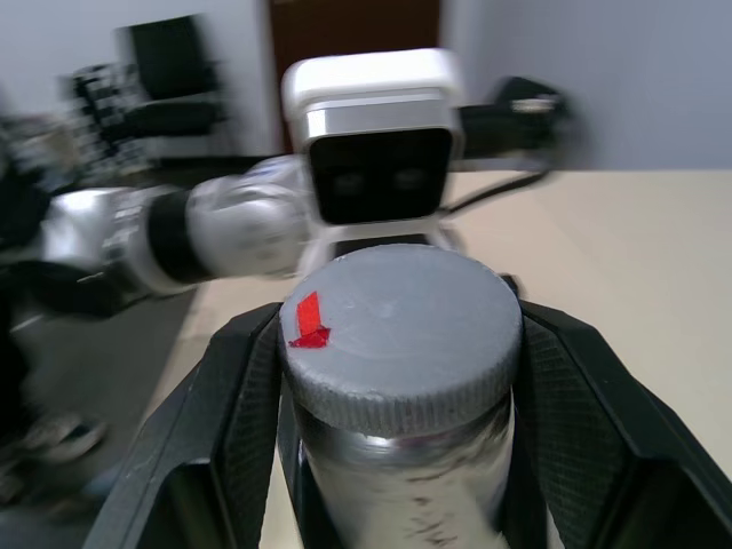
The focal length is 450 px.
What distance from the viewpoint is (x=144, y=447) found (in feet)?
0.201

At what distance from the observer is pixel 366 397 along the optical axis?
0.235 ft

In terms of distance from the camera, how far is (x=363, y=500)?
8.4cm

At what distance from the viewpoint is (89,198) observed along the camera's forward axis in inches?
10.38

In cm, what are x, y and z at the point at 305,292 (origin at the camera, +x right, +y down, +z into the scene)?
(-1.1, 0.5, 9.6)

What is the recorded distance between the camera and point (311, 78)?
12.7 centimetres

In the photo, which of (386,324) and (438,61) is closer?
(386,324)

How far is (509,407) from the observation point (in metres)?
0.085

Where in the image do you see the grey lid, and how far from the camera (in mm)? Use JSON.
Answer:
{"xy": [400, 333], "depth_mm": 82}

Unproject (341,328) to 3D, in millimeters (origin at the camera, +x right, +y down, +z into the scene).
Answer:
(-3, 11, 84)

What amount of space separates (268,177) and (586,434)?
21.3 centimetres

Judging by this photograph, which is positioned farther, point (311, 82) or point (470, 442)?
point (311, 82)

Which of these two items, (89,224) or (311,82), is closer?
(311,82)

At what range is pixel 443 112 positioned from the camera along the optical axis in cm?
12.2

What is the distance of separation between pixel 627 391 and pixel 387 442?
0.037 meters

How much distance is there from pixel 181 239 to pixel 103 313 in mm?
78

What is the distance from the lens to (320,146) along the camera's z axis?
12.4 cm
